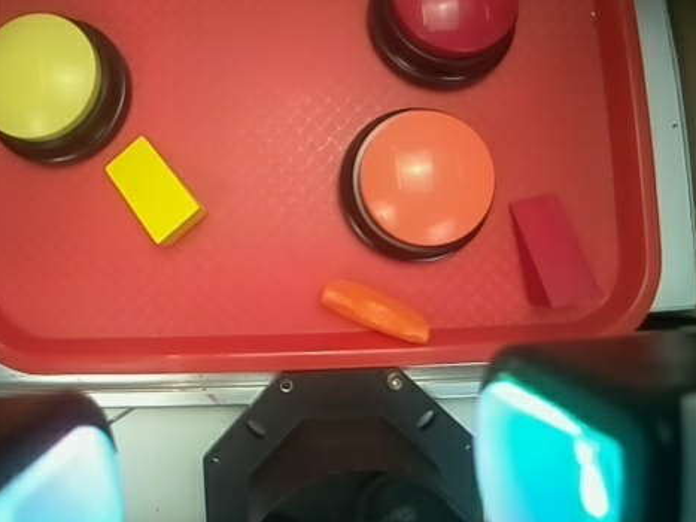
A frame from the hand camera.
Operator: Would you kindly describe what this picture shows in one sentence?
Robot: A red tray holds three round push buttons with black bases, a yellow block, a dark red block and a small orange piece that looks like a carrot, with parts of a gripper along the bottom edge.
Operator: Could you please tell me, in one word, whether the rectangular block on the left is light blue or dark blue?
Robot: Yellow.
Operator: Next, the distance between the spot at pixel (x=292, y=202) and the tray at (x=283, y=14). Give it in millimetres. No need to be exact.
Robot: 120
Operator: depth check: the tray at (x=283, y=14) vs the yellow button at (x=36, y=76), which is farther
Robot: tray
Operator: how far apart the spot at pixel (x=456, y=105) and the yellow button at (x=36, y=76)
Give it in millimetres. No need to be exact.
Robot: 250
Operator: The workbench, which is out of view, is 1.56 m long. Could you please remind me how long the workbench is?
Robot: It is 1.56 m long.
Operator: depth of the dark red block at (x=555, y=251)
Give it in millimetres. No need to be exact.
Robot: 302
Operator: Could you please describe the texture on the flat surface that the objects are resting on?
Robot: It has a fine, raised crisscross texture.
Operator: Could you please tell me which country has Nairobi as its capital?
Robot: Nairobi is the capital of Kenya.
